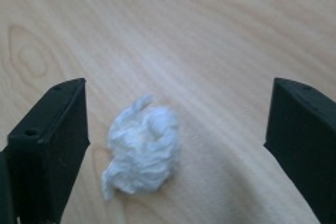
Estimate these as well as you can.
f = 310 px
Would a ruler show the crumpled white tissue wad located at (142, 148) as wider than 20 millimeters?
yes
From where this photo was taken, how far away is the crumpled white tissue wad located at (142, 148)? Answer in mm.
136
